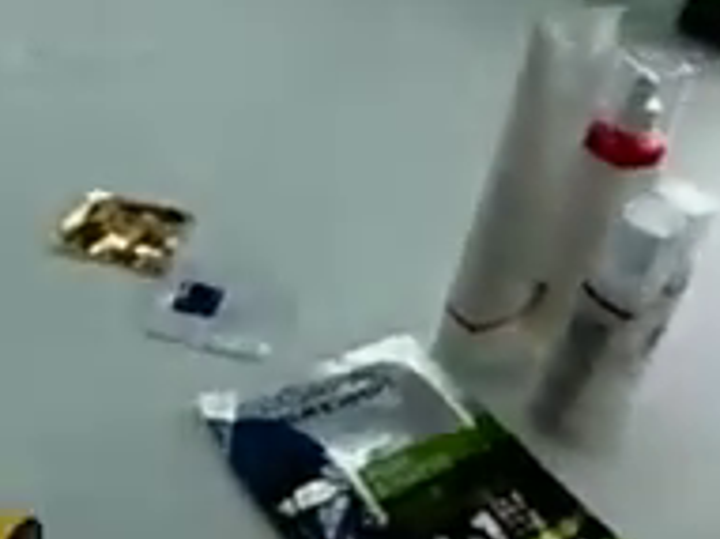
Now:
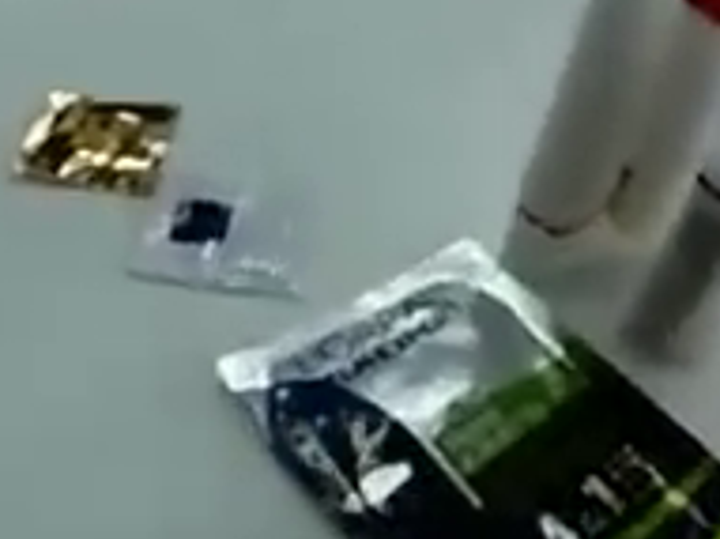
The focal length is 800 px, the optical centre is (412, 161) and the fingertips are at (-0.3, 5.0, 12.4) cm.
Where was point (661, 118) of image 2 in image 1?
[569, 243]
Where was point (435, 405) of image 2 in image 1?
[363, 447]
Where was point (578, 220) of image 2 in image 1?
[494, 320]
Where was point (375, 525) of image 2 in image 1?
[302, 527]
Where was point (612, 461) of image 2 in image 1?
[500, 504]
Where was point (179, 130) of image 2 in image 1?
[188, 231]
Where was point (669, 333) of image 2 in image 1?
[561, 413]
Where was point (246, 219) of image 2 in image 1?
[234, 301]
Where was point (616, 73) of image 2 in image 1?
[523, 204]
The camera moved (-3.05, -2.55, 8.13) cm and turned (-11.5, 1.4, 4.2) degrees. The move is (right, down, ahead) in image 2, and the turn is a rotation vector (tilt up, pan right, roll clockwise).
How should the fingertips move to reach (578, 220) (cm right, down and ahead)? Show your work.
Match in image 1: (494, 320)
Lens distortion: small
Corrected for the turn = (494, 320) rotated by (11.5, -1.4, -4.2) degrees = (478, 152)
Disparity in x = 478 - 578 = -100 px
Pixels from centre = 478 - 412 = 66 px
Depth = (focal length * move right - pixels from centre * move ahead) / disparity = (800 * (-3.05) - 66 * 8.13) / (-100) = (-2440 - 536.58) / (-100) = -2976.58 / (-100) = 29.8 cm
Right of the camera = (x - centre x) * depth / focal length = (578 - 412) * 29.8 / 800 = 6.2 cm
Down from the camera = (y - centre y) * depth / focal length = (220 - 161) * 29.8 / 800 = 2.2 cm
From the fingertips = (right, down, depth) - fingertips = (6.2, 2.2, 29.8) - (-0.3, 5.0, 12.4) = (6.5, -2.8, 17.4) cm
Between the fingers? no
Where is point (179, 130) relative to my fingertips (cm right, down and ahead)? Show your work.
Match in image 1: (188, 231)
Lens distortion: too large to triangulate
Estimated depth ≈ 35.4 cm
Right of the camera ≈ -10.7 cm
Down from the camera ≈ -1.4 cm
From the fingertips = (right, down, depth) - fingertips = (-10.7, -1.4, 35.4) - (-0.3, 5.0, 12.4) = (-10.4, -6.4, 23.0) cm
Between the fingers? no
